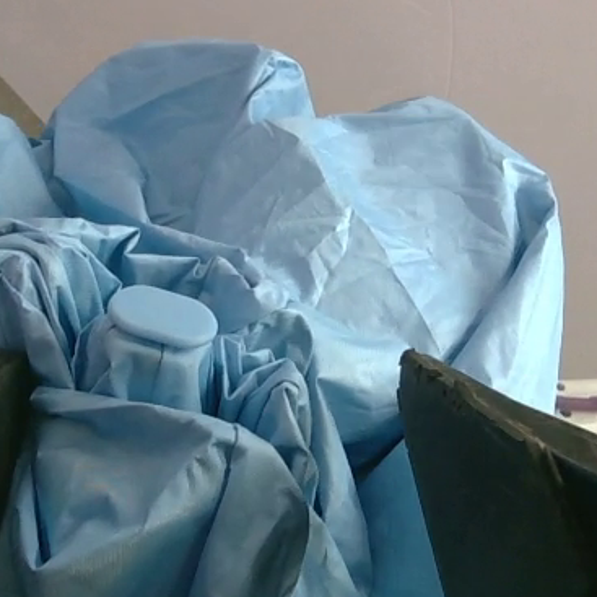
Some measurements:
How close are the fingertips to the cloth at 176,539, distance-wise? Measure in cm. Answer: 4.3
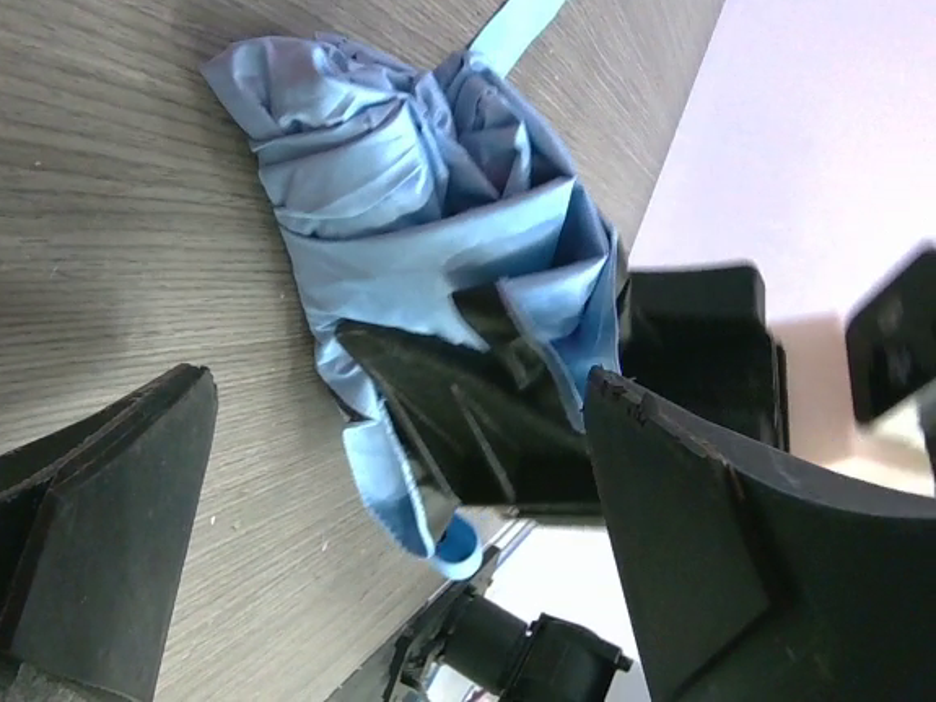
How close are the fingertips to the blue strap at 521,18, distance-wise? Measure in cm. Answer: 19.4
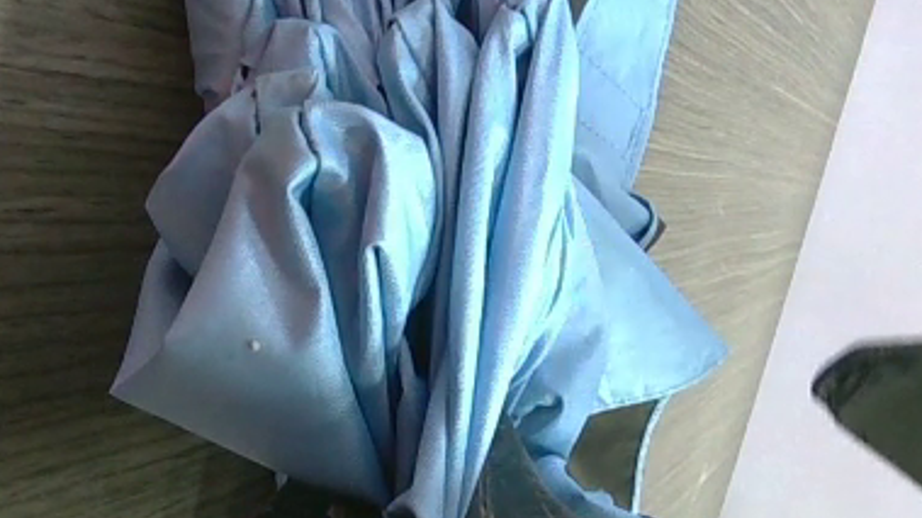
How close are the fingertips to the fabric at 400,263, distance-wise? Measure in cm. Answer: 5.4
